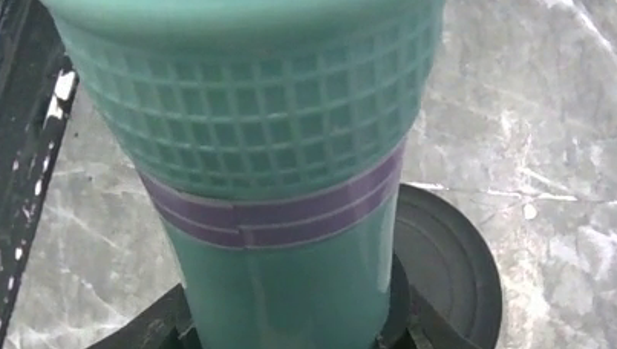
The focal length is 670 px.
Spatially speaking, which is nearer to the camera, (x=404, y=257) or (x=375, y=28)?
(x=375, y=28)

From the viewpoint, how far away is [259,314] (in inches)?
3.81

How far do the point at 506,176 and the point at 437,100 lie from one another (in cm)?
5.4

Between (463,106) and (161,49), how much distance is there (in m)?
0.291

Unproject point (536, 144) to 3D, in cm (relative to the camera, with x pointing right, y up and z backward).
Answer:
(11.2, 1.4, -32.4)

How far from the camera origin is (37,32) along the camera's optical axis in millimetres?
409

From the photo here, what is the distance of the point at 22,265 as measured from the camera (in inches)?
13.91

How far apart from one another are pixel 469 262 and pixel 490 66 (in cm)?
11.0

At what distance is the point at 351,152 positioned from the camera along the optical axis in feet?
0.250

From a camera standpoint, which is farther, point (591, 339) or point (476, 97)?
point (476, 97)

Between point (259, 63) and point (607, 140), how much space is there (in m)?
0.294

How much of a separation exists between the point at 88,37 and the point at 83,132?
32.8 cm

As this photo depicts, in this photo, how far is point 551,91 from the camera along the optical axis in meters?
0.333

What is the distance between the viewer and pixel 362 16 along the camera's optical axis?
2.51 inches

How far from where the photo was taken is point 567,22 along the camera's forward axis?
1.134ft

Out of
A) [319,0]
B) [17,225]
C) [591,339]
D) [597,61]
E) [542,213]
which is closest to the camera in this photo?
[319,0]

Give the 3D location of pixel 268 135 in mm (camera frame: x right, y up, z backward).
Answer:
(-4, 4, -71)

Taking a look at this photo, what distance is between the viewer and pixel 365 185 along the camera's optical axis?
82 millimetres

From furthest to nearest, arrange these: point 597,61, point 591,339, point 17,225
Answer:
point 17,225
point 597,61
point 591,339

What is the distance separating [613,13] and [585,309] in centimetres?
15.6

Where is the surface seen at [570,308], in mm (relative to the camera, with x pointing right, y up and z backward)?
(117, -60, -292)

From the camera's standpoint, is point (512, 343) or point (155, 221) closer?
point (512, 343)

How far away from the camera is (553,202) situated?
0.311 m
